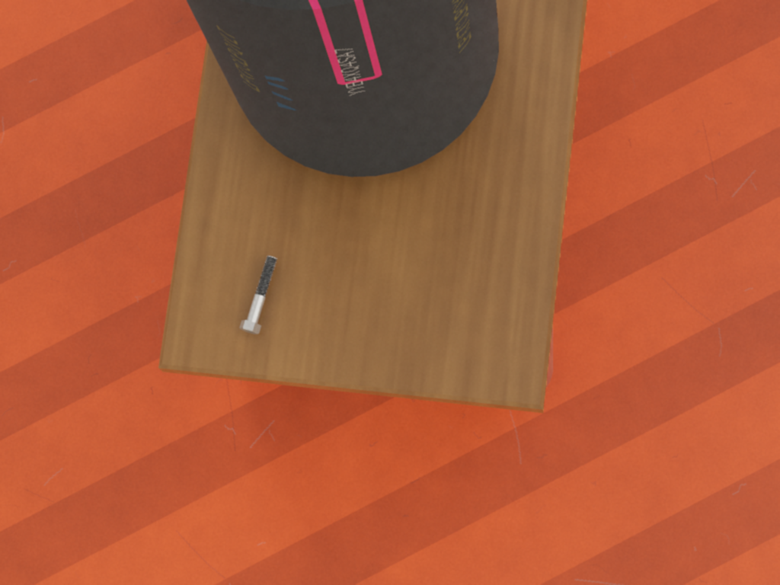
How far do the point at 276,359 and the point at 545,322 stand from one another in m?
0.070

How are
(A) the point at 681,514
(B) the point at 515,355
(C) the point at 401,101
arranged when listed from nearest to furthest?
(C) the point at 401,101, (B) the point at 515,355, (A) the point at 681,514

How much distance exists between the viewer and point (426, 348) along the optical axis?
0.513 meters

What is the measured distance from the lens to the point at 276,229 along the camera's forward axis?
52.3cm

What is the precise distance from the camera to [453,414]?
612 millimetres

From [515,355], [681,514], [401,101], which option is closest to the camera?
[401,101]

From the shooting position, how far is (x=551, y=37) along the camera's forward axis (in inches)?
20.78

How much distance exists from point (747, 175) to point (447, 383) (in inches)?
6.27

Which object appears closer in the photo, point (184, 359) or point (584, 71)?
point (184, 359)

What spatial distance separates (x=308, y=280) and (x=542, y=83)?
0.267ft

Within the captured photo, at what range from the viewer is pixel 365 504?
1.996ft

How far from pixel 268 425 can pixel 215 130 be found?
0.121 m

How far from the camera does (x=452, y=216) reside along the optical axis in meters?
0.520

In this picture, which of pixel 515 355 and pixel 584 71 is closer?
pixel 515 355

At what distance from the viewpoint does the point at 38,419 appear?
622 mm

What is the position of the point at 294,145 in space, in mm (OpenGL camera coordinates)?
(-24, 37, -502)

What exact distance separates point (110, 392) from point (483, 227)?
0.161 metres

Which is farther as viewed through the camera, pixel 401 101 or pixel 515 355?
pixel 515 355

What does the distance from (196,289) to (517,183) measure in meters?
0.089

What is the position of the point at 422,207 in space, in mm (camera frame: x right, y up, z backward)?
(9, 22, -521)

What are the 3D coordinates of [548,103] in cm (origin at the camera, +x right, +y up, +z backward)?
(4.2, 5.0, -52.4)

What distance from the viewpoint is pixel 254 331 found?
1.684 ft

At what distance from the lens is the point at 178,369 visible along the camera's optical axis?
518mm
